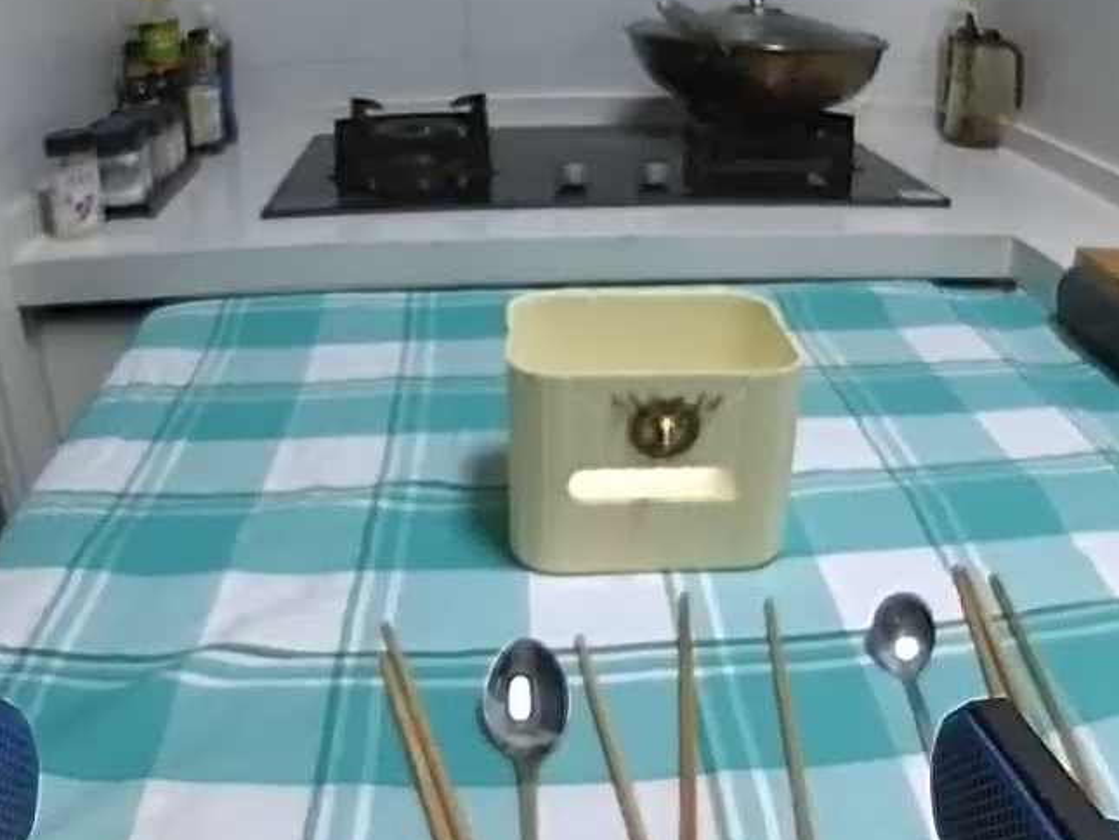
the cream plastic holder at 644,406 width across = 15.2 centimeters
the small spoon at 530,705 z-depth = 47.7 centimeters
